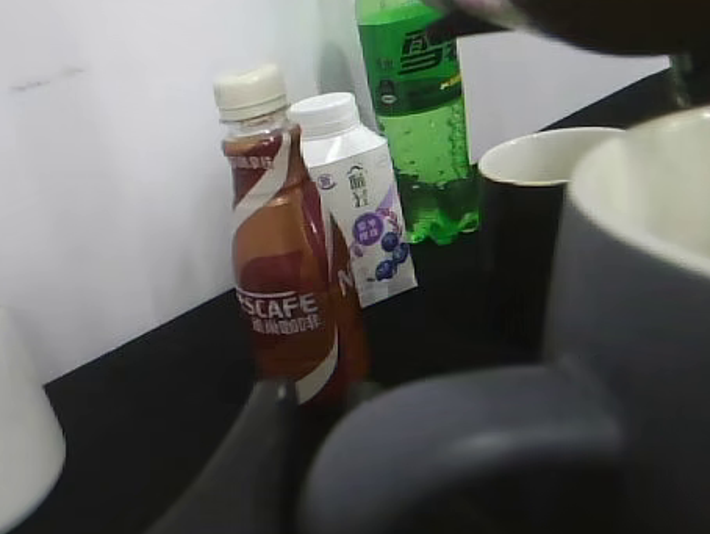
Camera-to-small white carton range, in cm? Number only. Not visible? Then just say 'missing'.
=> 42.9
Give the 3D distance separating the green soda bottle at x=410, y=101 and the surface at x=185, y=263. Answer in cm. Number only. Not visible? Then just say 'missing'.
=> 17.4
